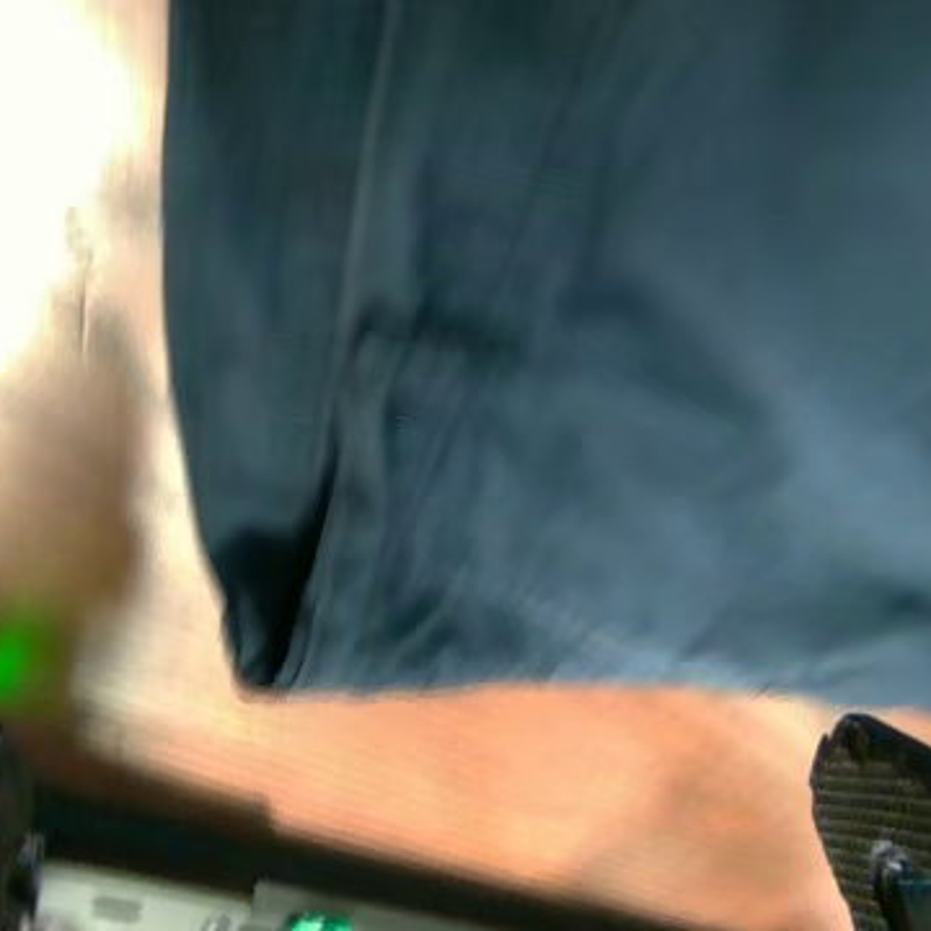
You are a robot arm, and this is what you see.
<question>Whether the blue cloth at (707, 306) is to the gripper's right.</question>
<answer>yes</answer>
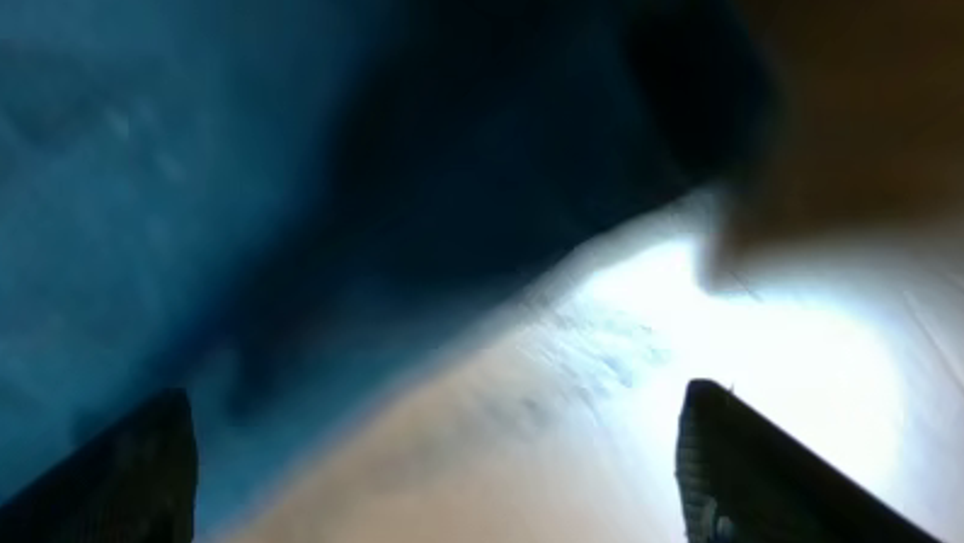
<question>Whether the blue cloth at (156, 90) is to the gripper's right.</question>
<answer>no</answer>
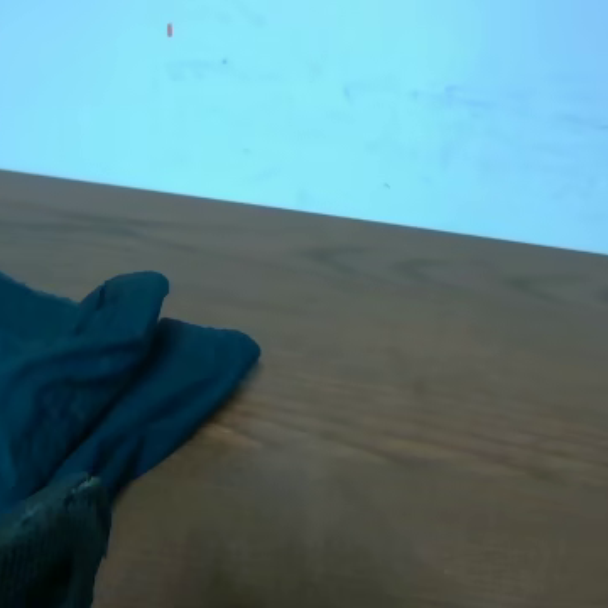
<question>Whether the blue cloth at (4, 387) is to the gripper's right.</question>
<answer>no</answer>
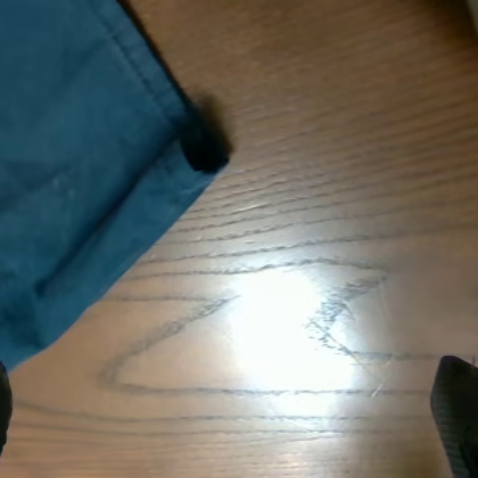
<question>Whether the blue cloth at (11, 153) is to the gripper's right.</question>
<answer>no</answer>
